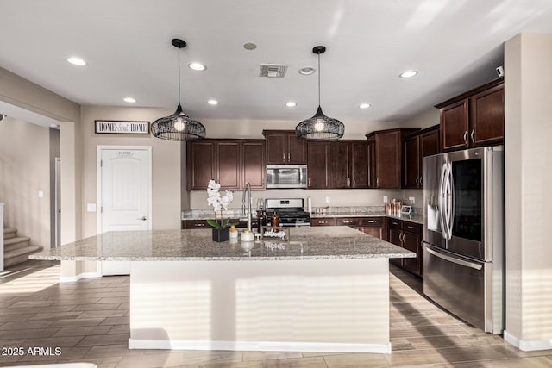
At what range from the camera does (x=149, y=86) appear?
3484 millimetres

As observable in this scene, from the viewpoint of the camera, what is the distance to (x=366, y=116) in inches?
202

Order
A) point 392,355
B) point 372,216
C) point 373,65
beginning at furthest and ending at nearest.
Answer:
point 372,216 > point 373,65 > point 392,355

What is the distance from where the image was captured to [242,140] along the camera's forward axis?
4.98 meters

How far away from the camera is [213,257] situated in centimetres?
199

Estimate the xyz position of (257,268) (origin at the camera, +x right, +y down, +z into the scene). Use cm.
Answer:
(-16, 72, 236)

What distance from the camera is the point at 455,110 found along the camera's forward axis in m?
3.06

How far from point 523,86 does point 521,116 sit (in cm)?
25

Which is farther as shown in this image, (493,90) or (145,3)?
(493,90)

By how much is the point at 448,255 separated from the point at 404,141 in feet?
8.06

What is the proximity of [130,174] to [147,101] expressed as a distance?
120 cm

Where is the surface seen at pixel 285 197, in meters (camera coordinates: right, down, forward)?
(0.18, 0.27, 5.36)

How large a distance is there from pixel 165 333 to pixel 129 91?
301cm

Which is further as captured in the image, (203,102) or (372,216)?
(372,216)

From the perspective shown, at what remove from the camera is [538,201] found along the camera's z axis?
2330 millimetres

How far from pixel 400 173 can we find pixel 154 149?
13.8 feet

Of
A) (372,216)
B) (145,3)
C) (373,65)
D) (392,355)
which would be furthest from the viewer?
(372,216)

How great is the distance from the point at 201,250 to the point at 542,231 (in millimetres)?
2833

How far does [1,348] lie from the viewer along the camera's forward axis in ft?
7.95

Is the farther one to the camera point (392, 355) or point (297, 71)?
point (297, 71)

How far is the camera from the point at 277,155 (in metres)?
5.01

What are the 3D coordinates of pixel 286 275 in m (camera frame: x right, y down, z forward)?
(0.09, 0.77, 2.34)

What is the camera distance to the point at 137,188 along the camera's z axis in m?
4.43
